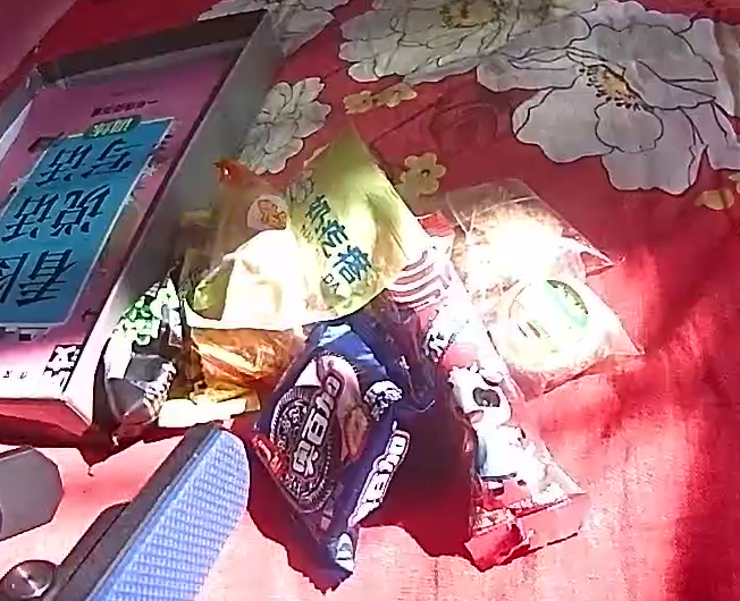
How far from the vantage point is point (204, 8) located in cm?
55.0

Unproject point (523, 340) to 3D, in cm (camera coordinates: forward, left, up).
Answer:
(22.3, -5.0, -1.3)

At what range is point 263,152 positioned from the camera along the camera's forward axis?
37.4cm

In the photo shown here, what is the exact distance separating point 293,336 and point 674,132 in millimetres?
192

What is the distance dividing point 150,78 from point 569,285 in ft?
1.23

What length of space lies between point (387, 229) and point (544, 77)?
0.479 ft

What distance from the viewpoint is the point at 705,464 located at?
0.615 feet

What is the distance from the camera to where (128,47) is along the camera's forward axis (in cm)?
48.3

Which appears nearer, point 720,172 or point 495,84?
point 720,172

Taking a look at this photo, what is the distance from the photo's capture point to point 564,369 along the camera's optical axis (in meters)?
0.22

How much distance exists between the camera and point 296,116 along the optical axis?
386mm

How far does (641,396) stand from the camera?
205mm

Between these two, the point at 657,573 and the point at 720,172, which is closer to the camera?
the point at 657,573

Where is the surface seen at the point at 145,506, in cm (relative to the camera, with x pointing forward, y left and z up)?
(9.6, 3.4, -3.0)

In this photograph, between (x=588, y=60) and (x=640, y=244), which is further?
(x=588, y=60)

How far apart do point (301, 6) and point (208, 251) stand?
280mm

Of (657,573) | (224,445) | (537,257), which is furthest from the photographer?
(537,257)

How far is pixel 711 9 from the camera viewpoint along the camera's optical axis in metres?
0.34

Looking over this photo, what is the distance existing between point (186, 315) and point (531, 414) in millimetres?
128

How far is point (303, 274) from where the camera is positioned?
0.25 metres

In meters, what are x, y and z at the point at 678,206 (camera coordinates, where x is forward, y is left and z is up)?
(0.266, -0.126, 0.038)

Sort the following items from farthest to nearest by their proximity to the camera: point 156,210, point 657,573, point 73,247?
point 73,247 > point 156,210 > point 657,573

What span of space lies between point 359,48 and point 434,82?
0.09 metres
